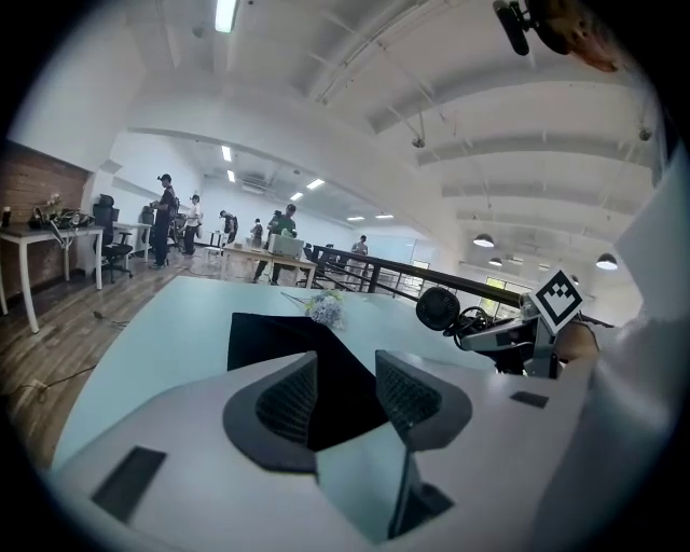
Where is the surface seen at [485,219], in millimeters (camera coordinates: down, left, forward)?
(-1844, -4654, 4269)

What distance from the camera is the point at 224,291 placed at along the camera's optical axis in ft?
1.583

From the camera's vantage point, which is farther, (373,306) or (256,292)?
(373,306)

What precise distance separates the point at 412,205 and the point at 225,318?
425.0 cm

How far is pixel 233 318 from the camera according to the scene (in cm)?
33.7

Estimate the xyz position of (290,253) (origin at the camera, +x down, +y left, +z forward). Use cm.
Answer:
(-28.1, 74.3, 211.8)

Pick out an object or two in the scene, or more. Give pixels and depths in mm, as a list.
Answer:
- bag (276, 339): 318 mm

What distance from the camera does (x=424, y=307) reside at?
261 millimetres

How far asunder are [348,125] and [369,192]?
131.6cm

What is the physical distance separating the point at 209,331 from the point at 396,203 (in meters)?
3.792

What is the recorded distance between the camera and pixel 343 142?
7.890 ft

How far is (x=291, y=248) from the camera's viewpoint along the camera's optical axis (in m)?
2.109

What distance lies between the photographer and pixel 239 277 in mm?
3106

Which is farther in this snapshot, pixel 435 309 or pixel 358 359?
pixel 358 359

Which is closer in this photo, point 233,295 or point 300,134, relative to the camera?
point 233,295

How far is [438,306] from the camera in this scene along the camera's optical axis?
245mm

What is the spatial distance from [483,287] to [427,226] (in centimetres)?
398.4

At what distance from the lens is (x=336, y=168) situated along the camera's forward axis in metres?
2.460
